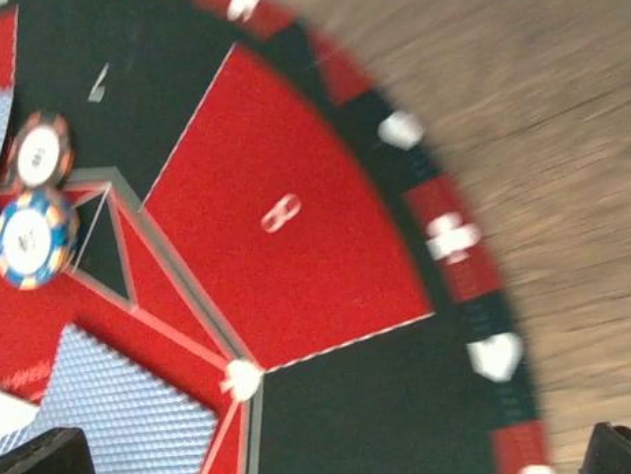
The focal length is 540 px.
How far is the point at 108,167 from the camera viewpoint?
0.795 feet

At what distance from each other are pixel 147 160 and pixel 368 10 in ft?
0.362

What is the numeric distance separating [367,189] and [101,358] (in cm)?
13.4

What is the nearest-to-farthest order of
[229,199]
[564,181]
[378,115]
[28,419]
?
[564,181]
[378,115]
[229,199]
[28,419]

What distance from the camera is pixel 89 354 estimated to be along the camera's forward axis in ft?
0.754

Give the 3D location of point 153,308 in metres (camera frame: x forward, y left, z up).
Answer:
(0.222, 0.067, -0.030)

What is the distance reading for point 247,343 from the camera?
20.3cm

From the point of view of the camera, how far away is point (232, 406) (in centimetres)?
20.2

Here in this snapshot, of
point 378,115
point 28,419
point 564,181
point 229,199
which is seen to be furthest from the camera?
point 28,419

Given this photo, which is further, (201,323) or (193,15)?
(193,15)

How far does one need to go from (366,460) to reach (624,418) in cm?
8.2

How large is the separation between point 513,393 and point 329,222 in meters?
0.085

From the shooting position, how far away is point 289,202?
20.3 cm

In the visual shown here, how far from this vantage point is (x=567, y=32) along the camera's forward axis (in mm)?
173

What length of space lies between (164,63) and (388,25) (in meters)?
0.100

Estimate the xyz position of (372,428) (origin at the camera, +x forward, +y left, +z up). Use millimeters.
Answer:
(179, -20, -65)

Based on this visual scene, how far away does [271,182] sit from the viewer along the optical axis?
0.680 feet

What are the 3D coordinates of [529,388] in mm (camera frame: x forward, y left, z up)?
(161, -66, -47)

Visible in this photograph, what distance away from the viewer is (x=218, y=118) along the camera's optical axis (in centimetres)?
22.2

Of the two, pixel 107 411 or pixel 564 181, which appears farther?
pixel 107 411

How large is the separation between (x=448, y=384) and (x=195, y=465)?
0.104 meters

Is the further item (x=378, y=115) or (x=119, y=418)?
(x=119, y=418)

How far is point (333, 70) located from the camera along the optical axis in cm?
20.4
